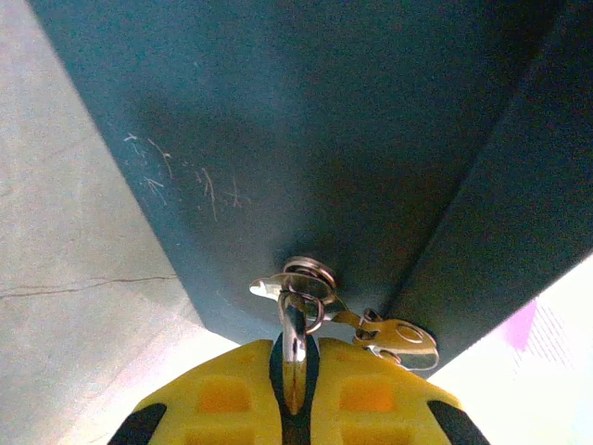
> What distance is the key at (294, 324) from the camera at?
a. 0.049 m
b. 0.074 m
b
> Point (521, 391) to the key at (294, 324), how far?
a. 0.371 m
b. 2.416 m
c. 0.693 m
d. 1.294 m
c
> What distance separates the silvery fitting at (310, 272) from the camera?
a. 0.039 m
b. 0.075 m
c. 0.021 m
b
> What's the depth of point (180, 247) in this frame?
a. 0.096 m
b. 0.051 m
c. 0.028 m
a
